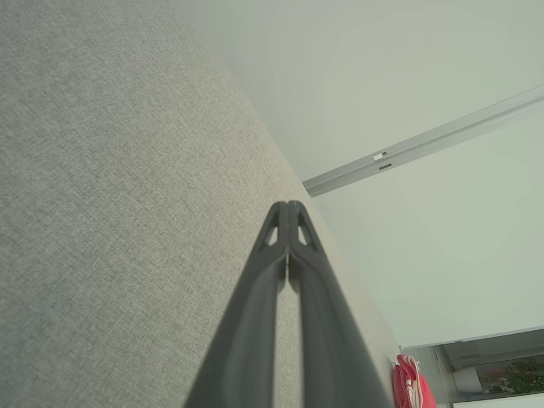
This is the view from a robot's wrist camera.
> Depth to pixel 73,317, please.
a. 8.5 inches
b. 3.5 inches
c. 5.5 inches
c.
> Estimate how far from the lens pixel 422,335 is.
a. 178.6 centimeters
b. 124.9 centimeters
b.
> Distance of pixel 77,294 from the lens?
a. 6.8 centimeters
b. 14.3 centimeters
b.
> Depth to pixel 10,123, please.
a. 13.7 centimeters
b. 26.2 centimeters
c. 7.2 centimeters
a.
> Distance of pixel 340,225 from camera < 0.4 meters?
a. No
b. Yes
a.
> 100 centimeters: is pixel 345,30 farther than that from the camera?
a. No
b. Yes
a.
